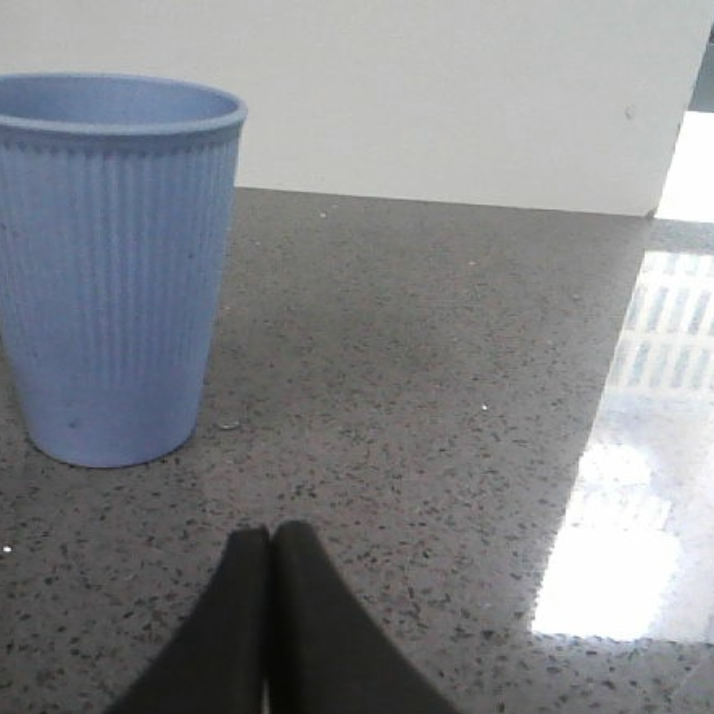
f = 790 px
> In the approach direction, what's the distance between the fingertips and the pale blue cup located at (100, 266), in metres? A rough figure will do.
0.11 m
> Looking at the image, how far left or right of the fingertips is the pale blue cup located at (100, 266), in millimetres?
46 mm left
